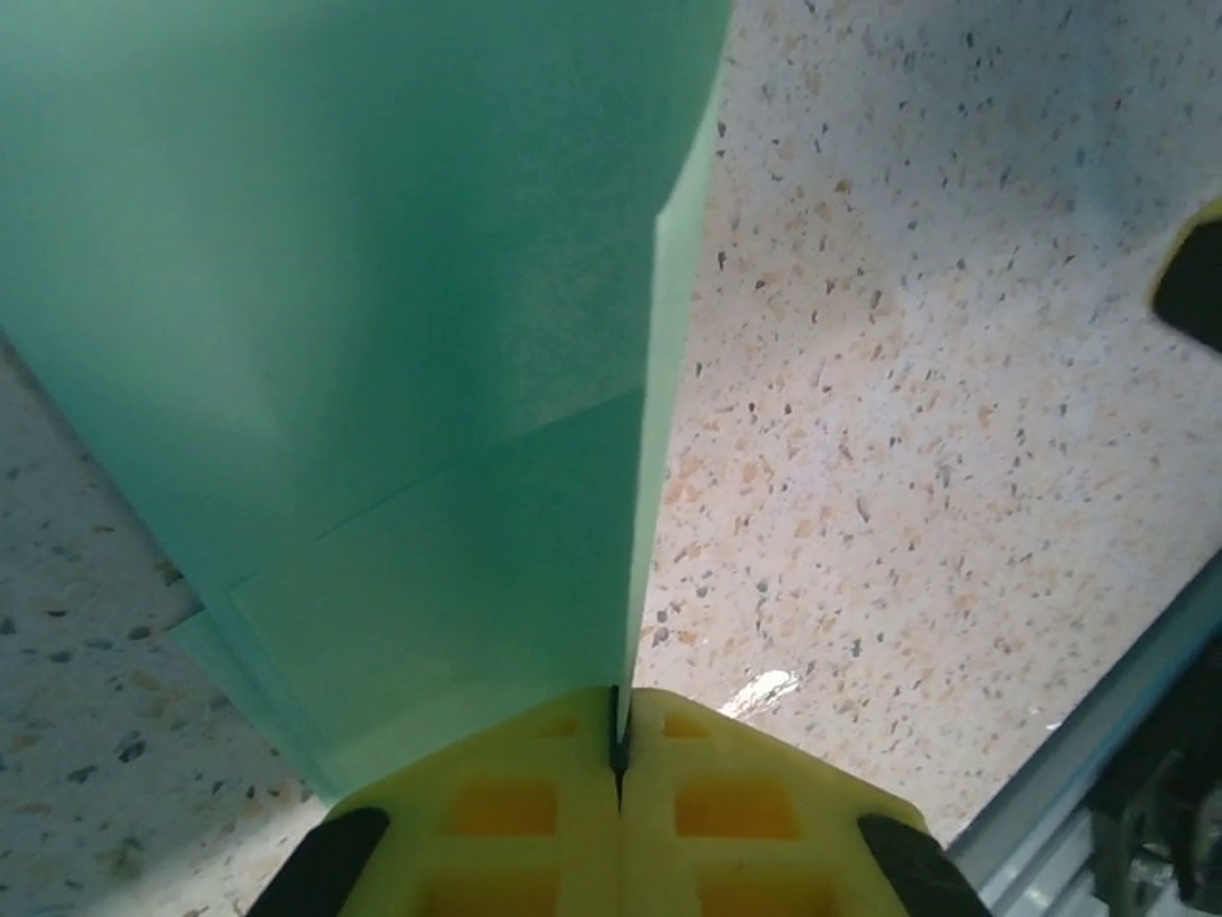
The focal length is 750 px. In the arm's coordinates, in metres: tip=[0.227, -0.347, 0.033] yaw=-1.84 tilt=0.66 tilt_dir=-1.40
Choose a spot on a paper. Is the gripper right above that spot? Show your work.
Paper: at (382, 325)
Spot straight below the gripper: (542, 666)
Gap right in the picture: about -0.021 m
Gap up in the picture: about 0.050 m
Picture right, in the arm's axes = (cos(yaw), sin(yaw)) = (cos(-1.84), sin(-1.84)) = (-0.266, -0.964)
Picture up, in the arm's axes = (-sin(yaw), cos(yaw)) = (0.964, -0.266)
Move = gap right * picture right + gap up * picture up = -0.021 * (-0.266, -0.964) + 0.050 * (0.964, -0.266) = (0.054, 0.007) m
New position = tip + move = (0.227, -0.347) + (0.054, 0.007) = (0.281, -0.340) m
Length of the move = sqrt(0.054^2 + 0.007^2) = 0.054 m
Lined up (within 0.02 m)? 0.054 >= 0.02, so no
